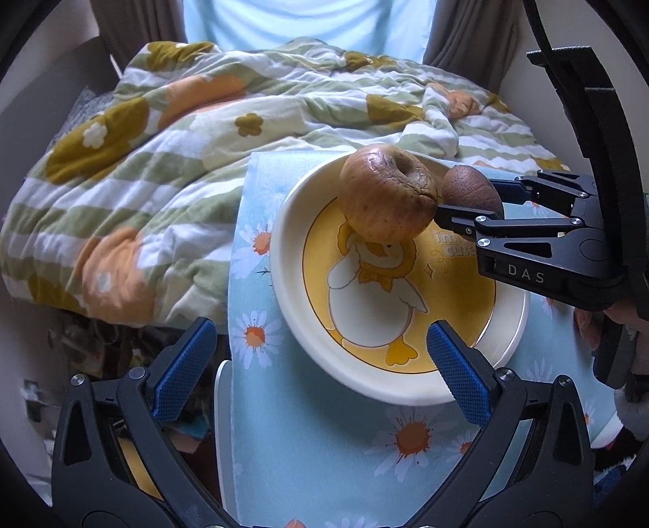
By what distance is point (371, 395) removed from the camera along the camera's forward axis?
0.366 feet

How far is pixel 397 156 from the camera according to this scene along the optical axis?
15.5 centimetres

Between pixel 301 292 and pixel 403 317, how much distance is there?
7.2cm

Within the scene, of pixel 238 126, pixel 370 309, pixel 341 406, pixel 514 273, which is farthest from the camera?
pixel 238 126

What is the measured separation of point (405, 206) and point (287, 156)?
0.154 m

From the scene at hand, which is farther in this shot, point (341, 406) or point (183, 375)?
point (341, 406)

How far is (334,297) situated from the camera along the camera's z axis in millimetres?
167

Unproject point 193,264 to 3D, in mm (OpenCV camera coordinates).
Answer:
(-206, 26, 360)

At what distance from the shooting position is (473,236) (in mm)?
135

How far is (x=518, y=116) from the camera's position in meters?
0.841

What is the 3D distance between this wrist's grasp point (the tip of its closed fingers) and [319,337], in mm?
20

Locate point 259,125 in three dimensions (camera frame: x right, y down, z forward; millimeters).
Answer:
(-146, -282, 514)

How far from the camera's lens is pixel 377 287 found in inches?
6.77

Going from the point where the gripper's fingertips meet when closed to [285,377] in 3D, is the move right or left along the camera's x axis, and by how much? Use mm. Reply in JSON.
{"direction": "left", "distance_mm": 24}

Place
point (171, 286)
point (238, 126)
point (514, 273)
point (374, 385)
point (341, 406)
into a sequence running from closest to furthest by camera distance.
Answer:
point (514, 273)
point (374, 385)
point (341, 406)
point (171, 286)
point (238, 126)

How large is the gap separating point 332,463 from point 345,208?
0.171 metres

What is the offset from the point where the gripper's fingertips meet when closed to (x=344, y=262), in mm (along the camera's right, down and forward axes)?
(15, -25, 49)

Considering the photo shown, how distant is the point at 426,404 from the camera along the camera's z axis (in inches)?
4.26

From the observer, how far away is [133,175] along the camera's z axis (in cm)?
42.0

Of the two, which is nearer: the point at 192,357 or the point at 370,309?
the point at 192,357

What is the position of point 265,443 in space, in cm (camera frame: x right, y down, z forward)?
(-3.7, 12.4, 12.0)

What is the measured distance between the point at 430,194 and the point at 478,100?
0.976m

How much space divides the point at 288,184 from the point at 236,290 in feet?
0.357

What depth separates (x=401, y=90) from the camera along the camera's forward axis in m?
0.694

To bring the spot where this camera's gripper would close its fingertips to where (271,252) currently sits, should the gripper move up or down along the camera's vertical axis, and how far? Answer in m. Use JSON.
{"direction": "up", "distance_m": 0.032}

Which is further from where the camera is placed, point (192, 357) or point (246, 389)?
point (246, 389)

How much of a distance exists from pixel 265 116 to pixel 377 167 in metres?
0.484
